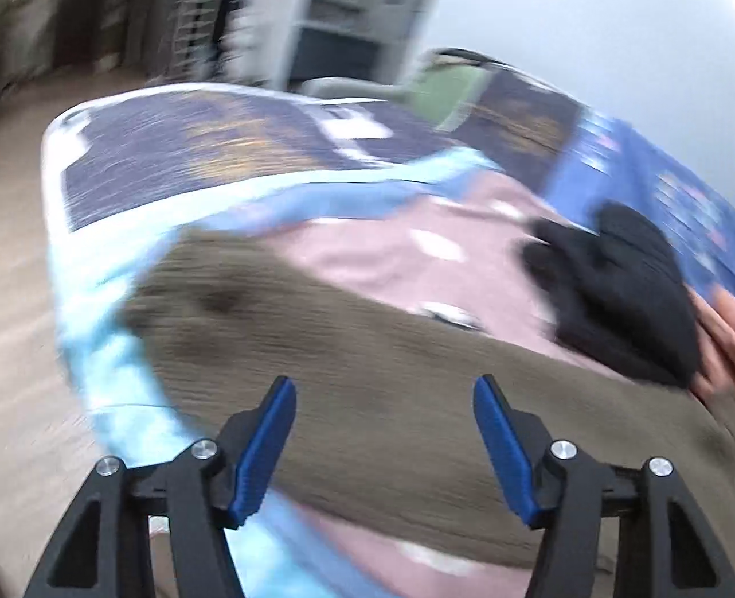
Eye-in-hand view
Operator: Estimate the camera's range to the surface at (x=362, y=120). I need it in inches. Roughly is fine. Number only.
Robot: 29
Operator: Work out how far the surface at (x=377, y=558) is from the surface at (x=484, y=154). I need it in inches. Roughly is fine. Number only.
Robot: 54
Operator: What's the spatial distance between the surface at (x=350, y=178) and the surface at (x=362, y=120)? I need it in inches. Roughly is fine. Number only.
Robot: 13
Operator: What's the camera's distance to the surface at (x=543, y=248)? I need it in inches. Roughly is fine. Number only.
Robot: 18
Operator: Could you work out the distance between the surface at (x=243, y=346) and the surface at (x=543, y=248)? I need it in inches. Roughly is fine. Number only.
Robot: 16
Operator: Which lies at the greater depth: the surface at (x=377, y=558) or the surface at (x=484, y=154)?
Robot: surface at (x=484, y=154)
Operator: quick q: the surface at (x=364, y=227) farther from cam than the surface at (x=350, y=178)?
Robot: Nope
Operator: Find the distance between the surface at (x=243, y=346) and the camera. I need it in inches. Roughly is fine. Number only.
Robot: 9
